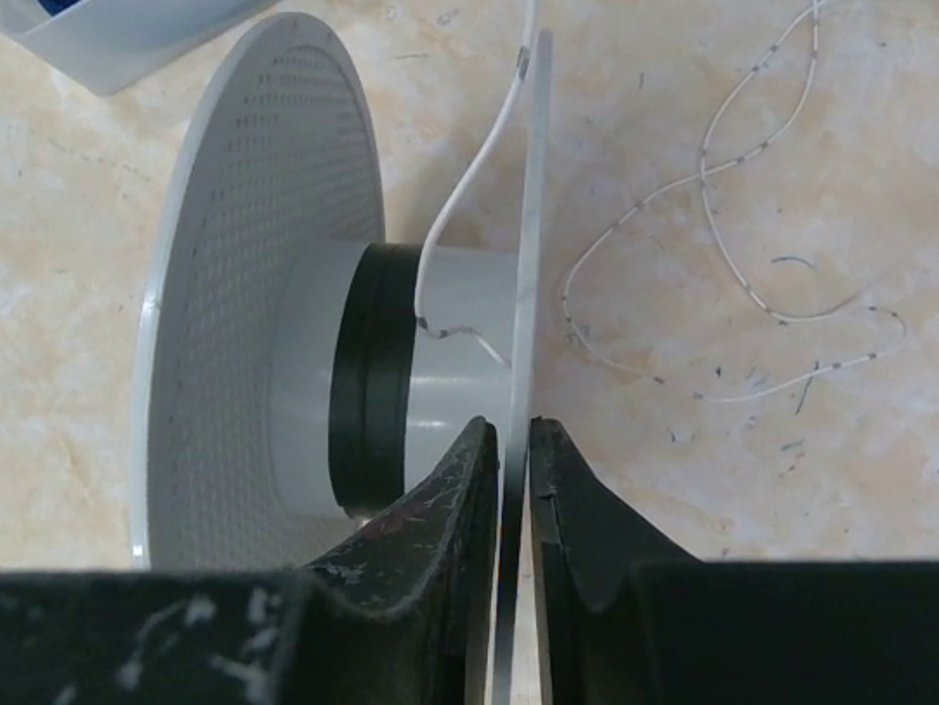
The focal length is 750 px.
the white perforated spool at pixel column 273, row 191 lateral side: Left.
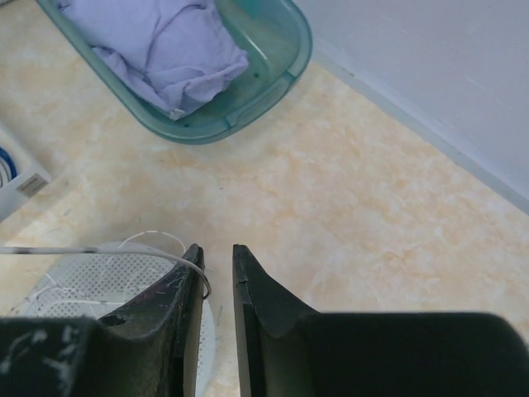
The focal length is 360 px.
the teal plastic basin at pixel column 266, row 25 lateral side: Right.
